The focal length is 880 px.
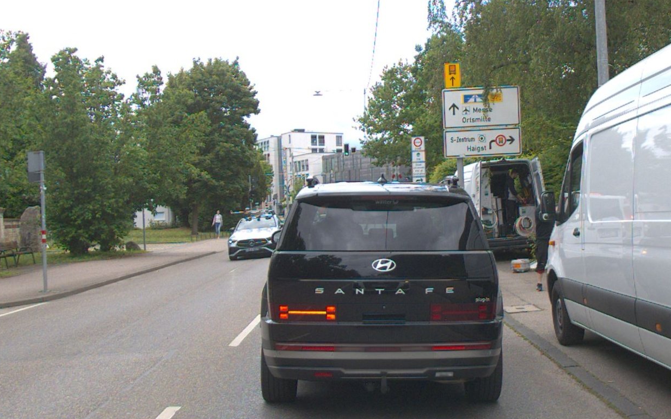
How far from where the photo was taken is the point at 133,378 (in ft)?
26.6

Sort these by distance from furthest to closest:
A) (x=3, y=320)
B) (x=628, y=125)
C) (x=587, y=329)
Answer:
(x=3, y=320) > (x=587, y=329) > (x=628, y=125)

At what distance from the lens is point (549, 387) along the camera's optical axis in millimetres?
7526

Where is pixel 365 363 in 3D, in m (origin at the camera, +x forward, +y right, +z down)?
(6.04, 0.21, 1.01)

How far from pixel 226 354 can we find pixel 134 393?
6.33ft

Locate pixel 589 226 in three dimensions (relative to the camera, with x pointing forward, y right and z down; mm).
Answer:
(8203, 2408, 159)

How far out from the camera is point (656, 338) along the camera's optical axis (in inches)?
253

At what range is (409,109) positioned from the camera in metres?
65.2

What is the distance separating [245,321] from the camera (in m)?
12.0

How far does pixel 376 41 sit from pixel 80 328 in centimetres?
1542

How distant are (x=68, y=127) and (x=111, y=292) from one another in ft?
44.0

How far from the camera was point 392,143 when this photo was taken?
67236 millimetres

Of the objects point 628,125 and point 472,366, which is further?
point 628,125

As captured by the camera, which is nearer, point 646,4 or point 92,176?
point 646,4

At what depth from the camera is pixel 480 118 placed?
22.7 metres

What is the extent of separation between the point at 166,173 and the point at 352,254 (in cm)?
3077

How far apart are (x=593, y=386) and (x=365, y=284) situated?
2.61 meters

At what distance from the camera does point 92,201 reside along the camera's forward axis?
3302 cm

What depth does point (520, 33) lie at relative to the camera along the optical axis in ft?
67.2

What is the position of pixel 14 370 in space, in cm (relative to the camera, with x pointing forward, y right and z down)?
(928, -331, 158)

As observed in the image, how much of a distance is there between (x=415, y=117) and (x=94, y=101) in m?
30.1

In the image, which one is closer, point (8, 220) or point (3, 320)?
point (3, 320)

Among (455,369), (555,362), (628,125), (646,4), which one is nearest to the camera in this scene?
(455,369)
